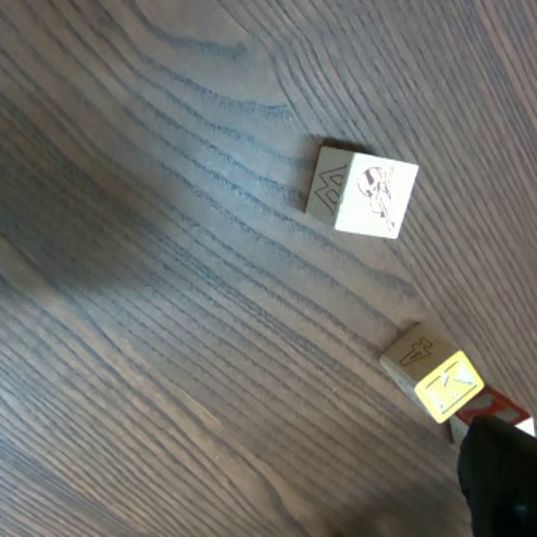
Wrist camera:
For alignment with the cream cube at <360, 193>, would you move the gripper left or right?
right
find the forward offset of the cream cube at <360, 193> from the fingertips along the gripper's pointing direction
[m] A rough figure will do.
0.11
